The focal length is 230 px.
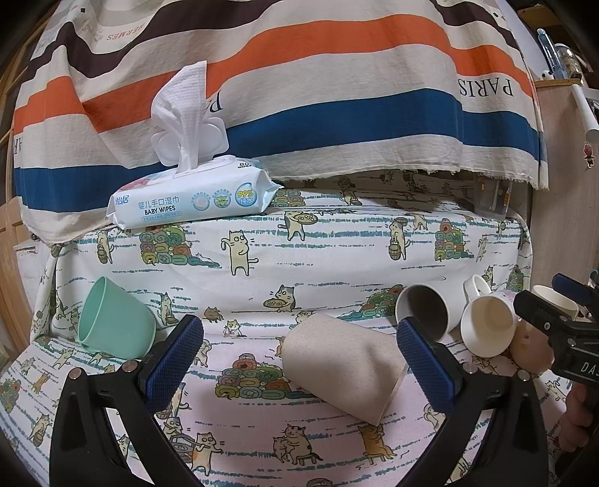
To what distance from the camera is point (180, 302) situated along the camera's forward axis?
0.839ft

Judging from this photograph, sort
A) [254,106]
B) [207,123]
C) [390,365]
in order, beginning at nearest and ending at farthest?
[390,365] < [207,123] < [254,106]

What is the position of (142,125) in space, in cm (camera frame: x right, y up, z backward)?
(-22.9, 18.3, -24.4)

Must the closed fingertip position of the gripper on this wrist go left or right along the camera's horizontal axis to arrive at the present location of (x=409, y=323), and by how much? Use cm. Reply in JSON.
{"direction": "right", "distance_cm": 5.3}

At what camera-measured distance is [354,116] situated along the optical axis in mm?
270

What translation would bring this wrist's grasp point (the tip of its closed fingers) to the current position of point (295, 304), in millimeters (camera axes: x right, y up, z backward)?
(-3, -31, -145)

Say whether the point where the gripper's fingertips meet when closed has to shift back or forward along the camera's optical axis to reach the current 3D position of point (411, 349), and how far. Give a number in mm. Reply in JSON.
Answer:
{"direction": "back", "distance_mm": 40}

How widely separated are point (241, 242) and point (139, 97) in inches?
10.43

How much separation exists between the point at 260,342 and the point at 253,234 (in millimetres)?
125

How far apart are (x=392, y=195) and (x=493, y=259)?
24.6 centimetres

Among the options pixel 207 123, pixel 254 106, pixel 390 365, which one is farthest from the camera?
pixel 254 106

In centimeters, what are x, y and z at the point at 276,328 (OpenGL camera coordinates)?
(-2.9, -10.5, -29.5)

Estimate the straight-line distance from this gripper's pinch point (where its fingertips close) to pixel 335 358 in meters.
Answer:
0.064

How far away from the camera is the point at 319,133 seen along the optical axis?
28.6 cm

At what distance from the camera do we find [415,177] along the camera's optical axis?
0.431 meters

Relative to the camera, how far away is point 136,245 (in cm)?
23.9

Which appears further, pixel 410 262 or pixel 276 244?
pixel 410 262

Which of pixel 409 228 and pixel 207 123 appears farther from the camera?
pixel 409 228

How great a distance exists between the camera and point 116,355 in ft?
0.628

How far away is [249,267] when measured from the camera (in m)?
0.254

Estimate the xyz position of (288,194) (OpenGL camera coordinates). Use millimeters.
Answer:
(-15, 85, -352)

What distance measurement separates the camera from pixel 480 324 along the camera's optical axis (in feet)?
0.690

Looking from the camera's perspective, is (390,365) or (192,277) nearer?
(390,365)

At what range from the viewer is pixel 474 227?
11.66 inches

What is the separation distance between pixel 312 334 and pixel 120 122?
14.97 inches

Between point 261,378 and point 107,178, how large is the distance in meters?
0.342

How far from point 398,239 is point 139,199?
318 millimetres
